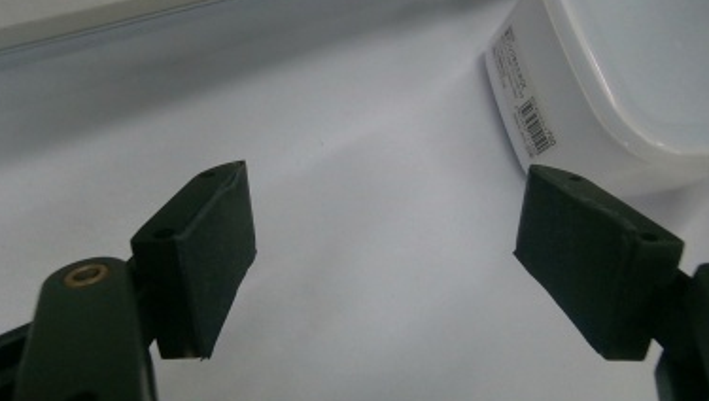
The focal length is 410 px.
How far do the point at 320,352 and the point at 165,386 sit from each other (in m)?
0.053

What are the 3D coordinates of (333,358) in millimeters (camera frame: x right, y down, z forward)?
(-8, 59, 153)

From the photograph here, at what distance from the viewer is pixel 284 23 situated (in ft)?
0.677

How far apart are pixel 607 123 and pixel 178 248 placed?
157 millimetres

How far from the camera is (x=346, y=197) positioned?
0.591ft

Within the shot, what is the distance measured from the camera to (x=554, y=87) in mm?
180

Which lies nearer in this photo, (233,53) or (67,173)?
(67,173)

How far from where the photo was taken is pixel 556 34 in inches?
6.68

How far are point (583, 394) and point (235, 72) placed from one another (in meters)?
0.211

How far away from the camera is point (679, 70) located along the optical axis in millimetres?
169

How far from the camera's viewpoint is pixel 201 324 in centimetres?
7.8

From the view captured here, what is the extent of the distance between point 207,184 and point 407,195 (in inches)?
4.45

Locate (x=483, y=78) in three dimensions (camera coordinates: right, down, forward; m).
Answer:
(0.074, -0.070, 0.235)

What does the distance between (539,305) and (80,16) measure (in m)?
0.230

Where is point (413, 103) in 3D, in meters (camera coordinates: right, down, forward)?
(0.030, -0.050, 0.212)

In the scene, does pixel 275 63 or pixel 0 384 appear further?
pixel 275 63

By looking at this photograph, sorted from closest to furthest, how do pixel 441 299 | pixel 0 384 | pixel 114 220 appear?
1. pixel 0 384
2. pixel 114 220
3. pixel 441 299

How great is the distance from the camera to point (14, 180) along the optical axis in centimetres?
14.4

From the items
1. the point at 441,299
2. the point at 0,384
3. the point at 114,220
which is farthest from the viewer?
the point at 441,299

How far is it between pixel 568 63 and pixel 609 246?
0.120 metres

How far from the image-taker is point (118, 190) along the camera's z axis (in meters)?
0.153

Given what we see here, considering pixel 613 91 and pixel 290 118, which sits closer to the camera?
pixel 613 91

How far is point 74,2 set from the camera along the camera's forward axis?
161 mm
